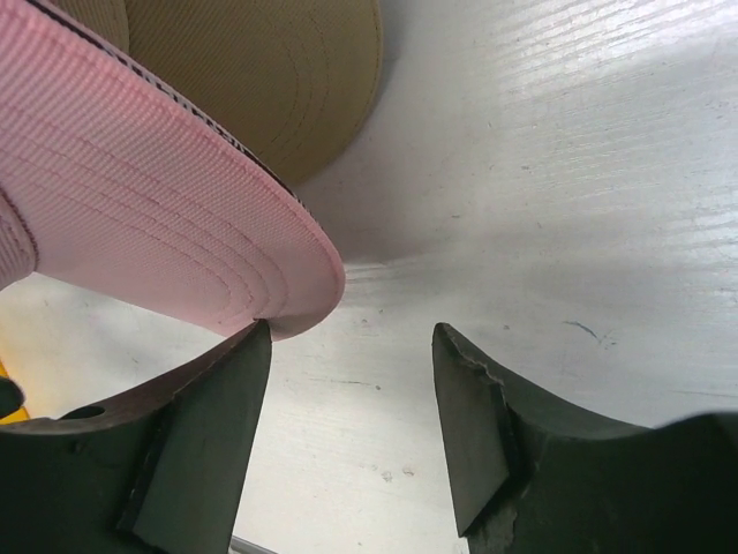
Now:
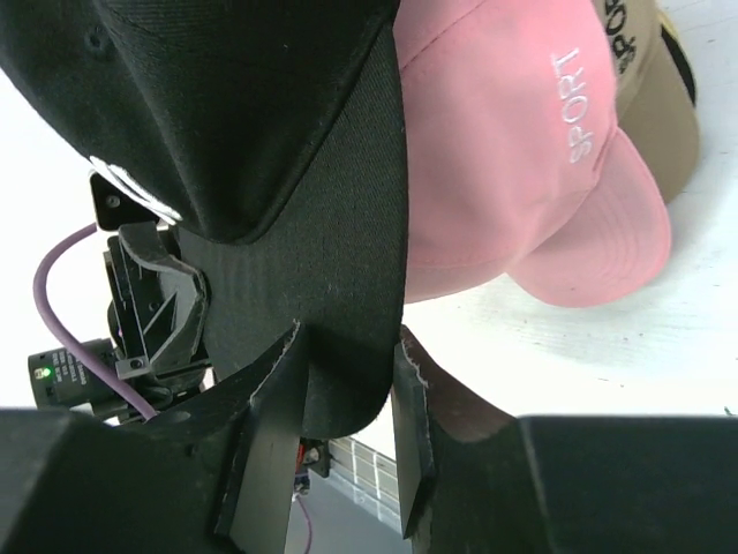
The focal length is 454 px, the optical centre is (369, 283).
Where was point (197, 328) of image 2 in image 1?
out of view
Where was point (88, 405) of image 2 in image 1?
out of view
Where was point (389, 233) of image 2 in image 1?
moved
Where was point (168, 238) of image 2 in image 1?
out of view
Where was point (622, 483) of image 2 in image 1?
on the gripper
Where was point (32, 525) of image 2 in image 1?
on the gripper
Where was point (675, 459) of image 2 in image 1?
on the gripper
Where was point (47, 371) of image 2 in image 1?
out of view
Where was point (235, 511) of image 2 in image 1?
on the gripper
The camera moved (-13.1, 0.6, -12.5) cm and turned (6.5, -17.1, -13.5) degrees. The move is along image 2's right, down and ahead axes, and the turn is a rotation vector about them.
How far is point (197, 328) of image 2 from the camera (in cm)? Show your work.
Match in image 1: out of view, so can't triangulate
Estimated depth: about 24.2 cm
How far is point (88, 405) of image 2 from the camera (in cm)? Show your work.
Match in image 1: out of view, so can't triangulate
Estimated depth: about 32.0 cm
